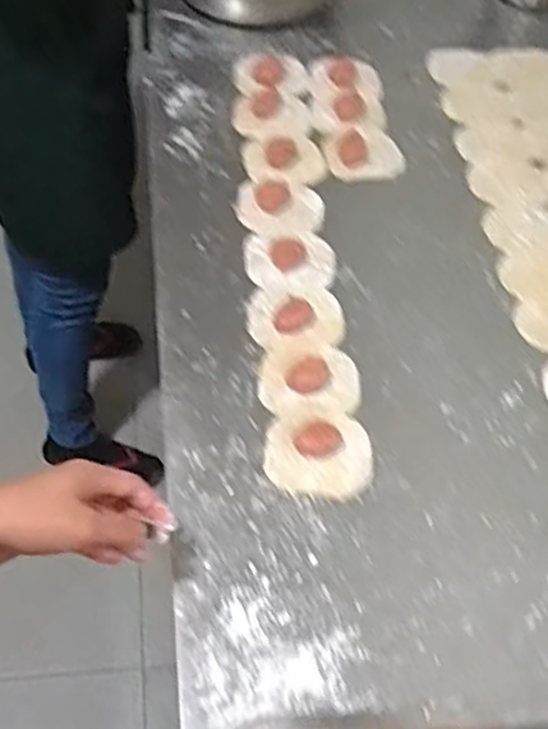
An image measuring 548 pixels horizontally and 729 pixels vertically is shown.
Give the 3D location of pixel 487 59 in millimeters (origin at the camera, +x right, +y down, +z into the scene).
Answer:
(256, -367, 976)

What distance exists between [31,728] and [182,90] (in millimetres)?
1019

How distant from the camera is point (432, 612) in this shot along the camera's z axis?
21.95 inches

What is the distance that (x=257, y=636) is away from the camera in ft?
1.752

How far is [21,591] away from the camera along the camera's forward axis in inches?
49.79

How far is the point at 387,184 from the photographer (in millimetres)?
841

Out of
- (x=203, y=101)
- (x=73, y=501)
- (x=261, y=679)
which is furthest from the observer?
(x=203, y=101)

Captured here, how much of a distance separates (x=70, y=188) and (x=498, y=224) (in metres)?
0.586

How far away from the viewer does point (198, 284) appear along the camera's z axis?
0.727 m

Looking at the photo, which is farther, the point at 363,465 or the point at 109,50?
the point at 109,50

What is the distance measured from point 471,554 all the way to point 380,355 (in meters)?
0.195

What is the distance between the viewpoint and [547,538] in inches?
23.65

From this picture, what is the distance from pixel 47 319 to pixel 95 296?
0.290 ft

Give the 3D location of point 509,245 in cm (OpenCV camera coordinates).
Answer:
(23.4, -11.7, 79.3)

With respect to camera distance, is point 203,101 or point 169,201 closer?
point 169,201

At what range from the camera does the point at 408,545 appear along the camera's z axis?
0.585m

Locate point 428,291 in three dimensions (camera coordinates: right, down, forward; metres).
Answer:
(0.147, -0.068, 0.751)

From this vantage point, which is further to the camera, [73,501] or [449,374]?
[449,374]

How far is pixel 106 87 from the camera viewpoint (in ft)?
3.360

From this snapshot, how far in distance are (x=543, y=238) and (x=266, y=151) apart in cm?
30.1

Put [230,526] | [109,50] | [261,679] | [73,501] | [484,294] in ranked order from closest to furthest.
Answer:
1. [73,501]
2. [261,679]
3. [230,526]
4. [484,294]
5. [109,50]

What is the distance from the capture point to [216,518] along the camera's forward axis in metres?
0.589

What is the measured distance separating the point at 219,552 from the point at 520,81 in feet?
2.273
